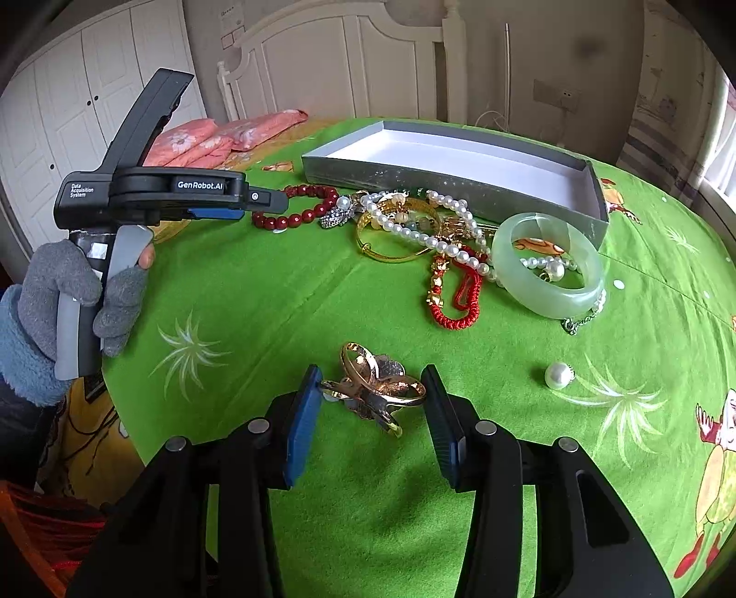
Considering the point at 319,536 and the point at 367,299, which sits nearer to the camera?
the point at 319,536

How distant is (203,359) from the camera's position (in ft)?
0.497

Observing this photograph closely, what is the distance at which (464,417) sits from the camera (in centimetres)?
8.0

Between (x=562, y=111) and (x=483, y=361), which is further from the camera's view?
(x=562, y=111)

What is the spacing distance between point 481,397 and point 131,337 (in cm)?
25.4

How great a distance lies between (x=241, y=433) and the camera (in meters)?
0.069

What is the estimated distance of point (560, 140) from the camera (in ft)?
2.497

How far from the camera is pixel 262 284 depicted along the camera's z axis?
0.188m

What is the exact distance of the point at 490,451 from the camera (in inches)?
2.46

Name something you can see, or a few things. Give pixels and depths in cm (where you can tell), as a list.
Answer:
- red cord bracelet [459, 296]
- gold brooch [373, 391]: 10.9 cm
- box [460, 157]: 29.6 cm
- jade bangle [548, 267]
- loose pearl [558, 375]: 10.9 cm

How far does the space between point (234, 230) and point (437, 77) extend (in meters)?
1.077

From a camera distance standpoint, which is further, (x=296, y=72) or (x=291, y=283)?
(x=296, y=72)

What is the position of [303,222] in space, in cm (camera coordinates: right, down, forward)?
(-5.8, -7.1, 23.4)

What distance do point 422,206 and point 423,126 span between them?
21.4cm

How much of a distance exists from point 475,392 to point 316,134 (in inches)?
19.78

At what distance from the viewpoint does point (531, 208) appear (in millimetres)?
175

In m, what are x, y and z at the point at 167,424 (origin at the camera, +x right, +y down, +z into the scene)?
(-0.118, 0.070, 0.123)

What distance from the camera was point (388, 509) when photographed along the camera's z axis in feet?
0.300
